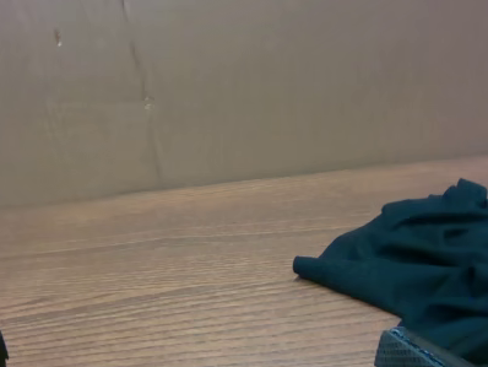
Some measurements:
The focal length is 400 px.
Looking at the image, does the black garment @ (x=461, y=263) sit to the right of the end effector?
yes
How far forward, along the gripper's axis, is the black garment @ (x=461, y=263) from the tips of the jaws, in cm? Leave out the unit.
21.9
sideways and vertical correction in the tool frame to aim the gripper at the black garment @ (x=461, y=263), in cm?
23.4 right; 11.9 down
